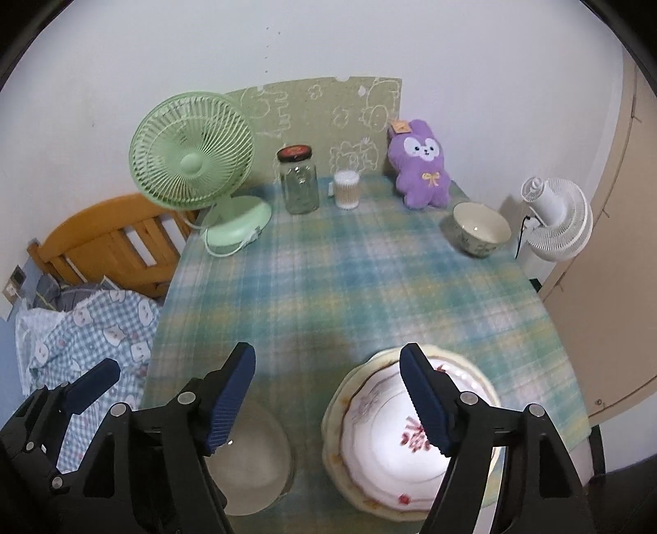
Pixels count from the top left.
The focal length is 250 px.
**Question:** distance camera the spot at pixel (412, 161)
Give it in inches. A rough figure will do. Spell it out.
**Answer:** nineteen inches

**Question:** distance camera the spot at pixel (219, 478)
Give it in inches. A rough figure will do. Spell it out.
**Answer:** eight inches

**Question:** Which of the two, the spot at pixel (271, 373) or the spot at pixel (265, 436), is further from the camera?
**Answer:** the spot at pixel (271, 373)

